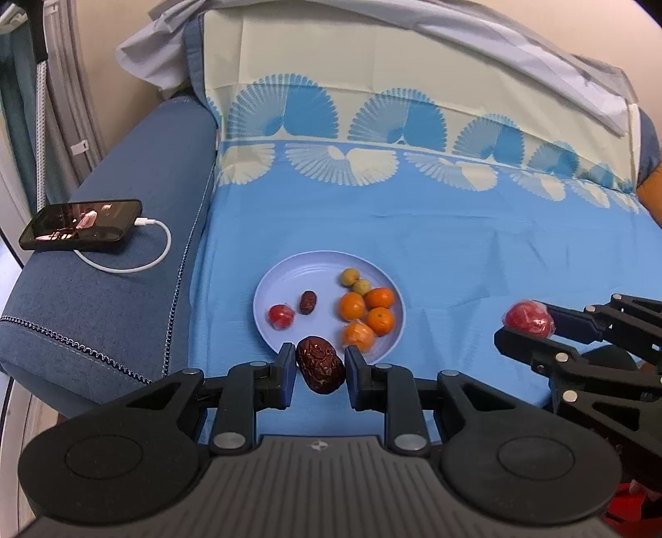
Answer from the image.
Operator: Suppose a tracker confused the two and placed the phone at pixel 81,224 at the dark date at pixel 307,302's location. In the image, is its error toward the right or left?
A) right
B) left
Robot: A
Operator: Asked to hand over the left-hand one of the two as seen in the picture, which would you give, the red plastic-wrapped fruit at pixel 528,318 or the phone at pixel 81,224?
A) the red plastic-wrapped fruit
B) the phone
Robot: B
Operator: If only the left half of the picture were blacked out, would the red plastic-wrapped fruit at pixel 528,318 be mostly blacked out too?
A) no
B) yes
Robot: A
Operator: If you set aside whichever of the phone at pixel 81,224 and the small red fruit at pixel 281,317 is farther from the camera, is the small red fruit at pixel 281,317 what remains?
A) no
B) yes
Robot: A
